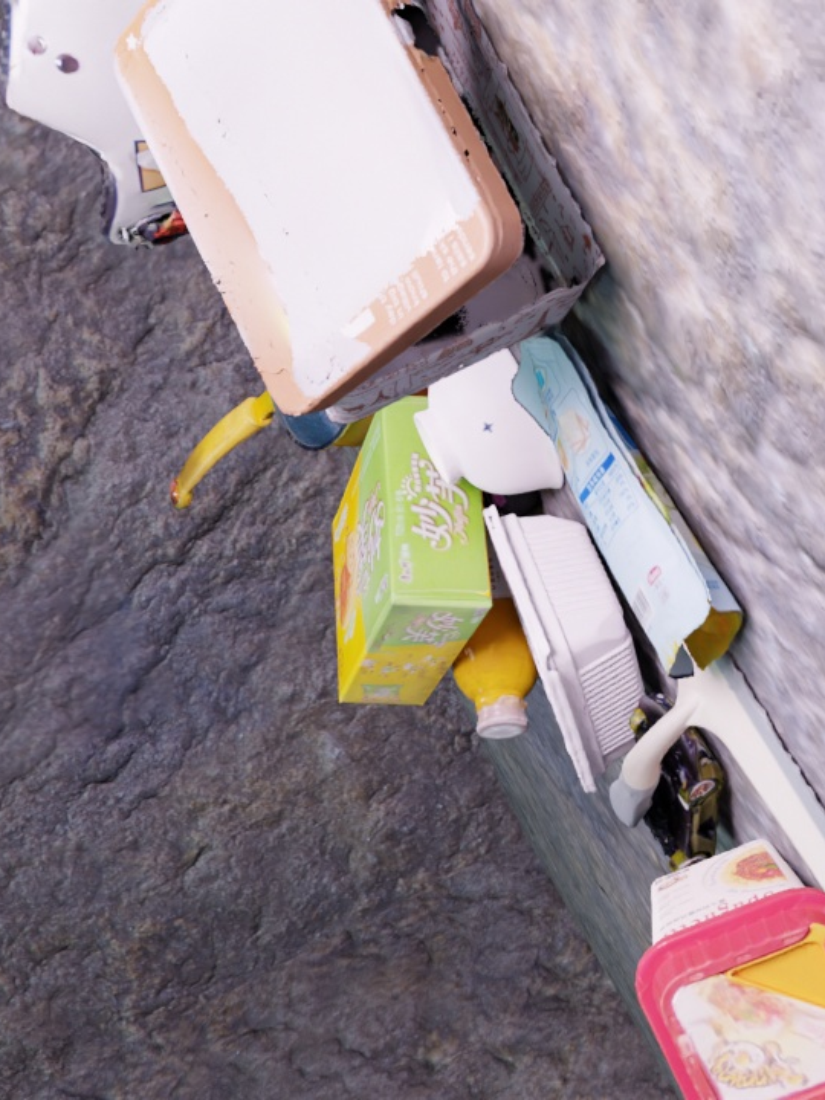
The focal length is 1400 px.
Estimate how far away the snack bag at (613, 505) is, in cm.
67.1
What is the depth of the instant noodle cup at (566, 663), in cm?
89.3
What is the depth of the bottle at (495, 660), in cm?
103.3
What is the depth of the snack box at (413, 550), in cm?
100.8
